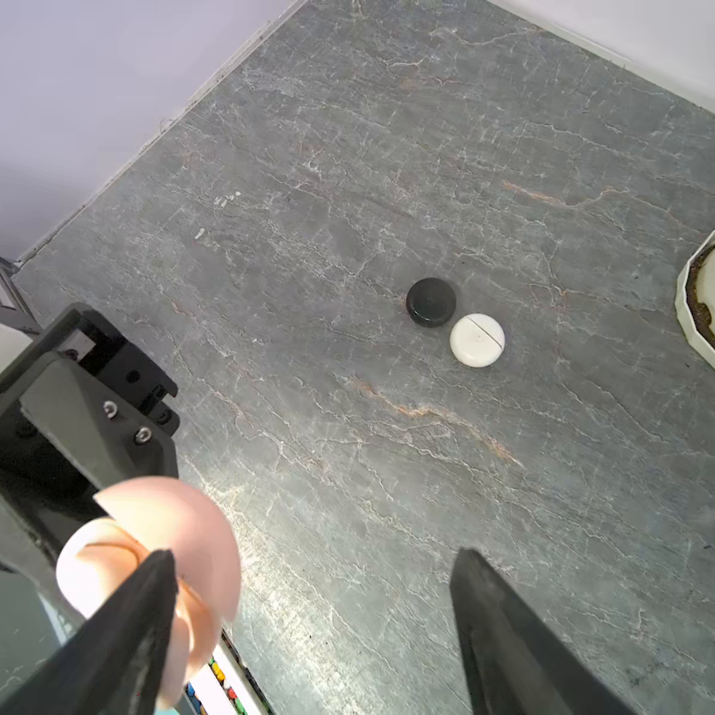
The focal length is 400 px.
In the camera image, if the gripper moves a little to the right, is it moving away from or toward the white puck seen at (477, 339)? toward
Should a planner that only sees the right half of the picture be able to grasp the white puck seen at (477, 339)? yes
From the camera's view, which way, right or left, would the gripper need to slide to meet the black puck seen at (431, 302)? right
